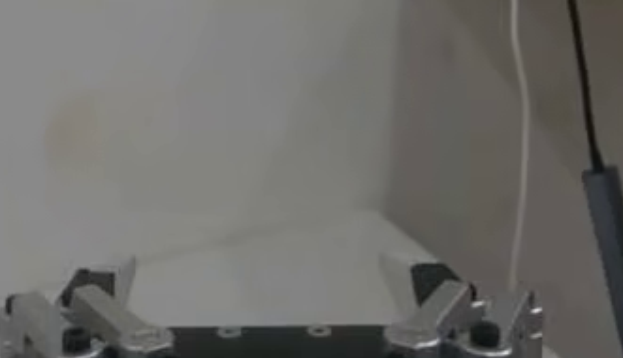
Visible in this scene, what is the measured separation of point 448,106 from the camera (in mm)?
663

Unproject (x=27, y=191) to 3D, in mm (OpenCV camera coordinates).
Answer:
(-257, 12, 536)

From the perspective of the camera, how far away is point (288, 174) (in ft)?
2.036

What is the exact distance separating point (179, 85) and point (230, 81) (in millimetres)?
48

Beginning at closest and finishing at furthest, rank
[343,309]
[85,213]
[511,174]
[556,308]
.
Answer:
[343,309], [85,213], [511,174], [556,308]

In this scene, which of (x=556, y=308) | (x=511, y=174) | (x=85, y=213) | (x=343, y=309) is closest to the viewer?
(x=343, y=309)

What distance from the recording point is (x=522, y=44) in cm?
67.2

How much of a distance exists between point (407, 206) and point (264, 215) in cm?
15.6

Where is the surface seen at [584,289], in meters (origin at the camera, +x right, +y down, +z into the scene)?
(0.311, 0.124, 0.773)

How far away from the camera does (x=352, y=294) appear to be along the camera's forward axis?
0.505 metres

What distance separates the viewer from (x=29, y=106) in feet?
1.698

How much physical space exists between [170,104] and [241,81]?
0.233 ft

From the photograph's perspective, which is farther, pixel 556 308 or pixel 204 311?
pixel 556 308

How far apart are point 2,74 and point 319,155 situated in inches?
12.09

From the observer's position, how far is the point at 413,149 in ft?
2.171

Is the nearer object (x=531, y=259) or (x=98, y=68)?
(x=98, y=68)

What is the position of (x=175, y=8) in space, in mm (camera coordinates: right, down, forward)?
(-123, -154, 542)

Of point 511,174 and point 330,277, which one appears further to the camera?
point 511,174

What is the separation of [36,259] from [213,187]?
0.178 meters

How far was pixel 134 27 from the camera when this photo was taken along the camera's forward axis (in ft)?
1.748

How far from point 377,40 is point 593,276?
0.387 metres

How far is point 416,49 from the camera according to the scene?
635 millimetres

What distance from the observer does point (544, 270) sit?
0.755 meters
